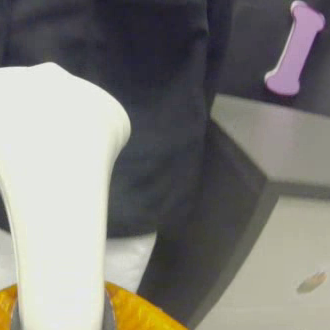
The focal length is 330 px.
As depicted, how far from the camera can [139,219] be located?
0.27 m

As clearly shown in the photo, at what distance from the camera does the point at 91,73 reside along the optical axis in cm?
22.3

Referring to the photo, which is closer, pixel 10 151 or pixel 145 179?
pixel 10 151

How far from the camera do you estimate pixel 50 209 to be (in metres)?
0.12

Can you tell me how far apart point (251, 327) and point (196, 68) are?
0.921ft

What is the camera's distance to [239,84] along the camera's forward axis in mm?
743

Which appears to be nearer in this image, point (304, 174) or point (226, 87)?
point (304, 174)

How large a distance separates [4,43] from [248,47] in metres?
0.63

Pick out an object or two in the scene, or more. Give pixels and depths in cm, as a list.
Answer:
- dark jacket (39,12): 19.8 cm
- grey cabinet (320,233): 23.3 cm

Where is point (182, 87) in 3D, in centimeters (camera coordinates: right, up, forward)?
(1.6, 6.7, 24.7)

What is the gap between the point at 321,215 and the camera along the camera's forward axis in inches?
8.80

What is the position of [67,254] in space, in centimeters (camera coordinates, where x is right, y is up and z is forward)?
(-3.5, -3.9, 11.5)

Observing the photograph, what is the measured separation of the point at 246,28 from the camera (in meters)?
0.68

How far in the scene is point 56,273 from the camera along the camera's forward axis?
110 mm

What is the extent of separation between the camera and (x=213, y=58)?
0.27 m

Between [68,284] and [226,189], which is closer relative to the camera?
[68,284]

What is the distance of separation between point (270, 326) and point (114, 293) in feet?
0.83

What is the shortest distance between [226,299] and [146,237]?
95 millimetres
